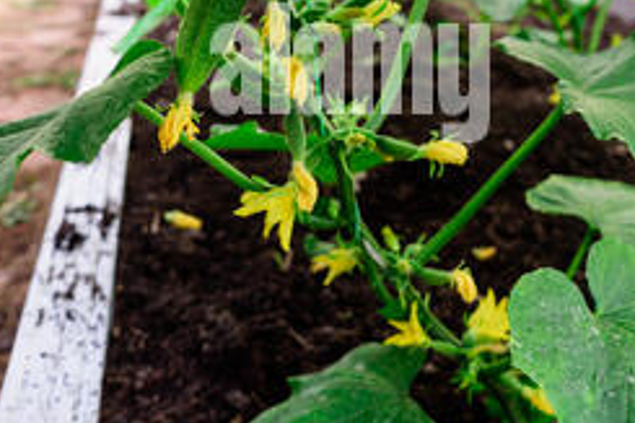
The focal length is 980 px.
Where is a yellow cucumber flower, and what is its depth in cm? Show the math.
Position in the image: (281, 203)
Endpoints: (242, 216), (314, 180)
Size in pixels = sqrt((314 - 242)^2 + (216 - 180)^2) = 80 px
True size: about 4.1 cm
Distance = focal length * true size / size in pixels = 980 * 4.1 / 80 = 50.2 cm
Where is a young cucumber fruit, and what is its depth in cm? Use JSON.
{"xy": [208, 19], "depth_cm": 46.1}
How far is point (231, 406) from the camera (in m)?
0.679
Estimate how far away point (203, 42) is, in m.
0.465
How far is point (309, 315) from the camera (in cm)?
76.1
